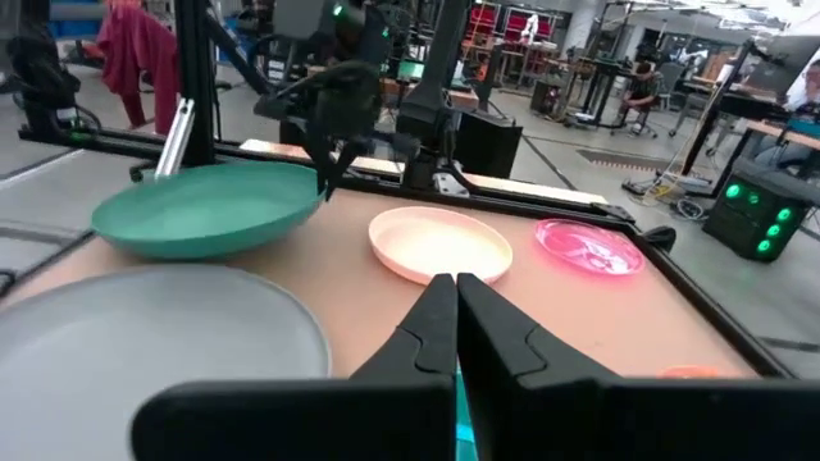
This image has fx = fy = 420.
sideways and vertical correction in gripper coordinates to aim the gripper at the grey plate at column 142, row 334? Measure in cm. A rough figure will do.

23 centimetres left, 14 centimetres down

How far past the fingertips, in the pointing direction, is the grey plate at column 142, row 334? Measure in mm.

189 millimetres

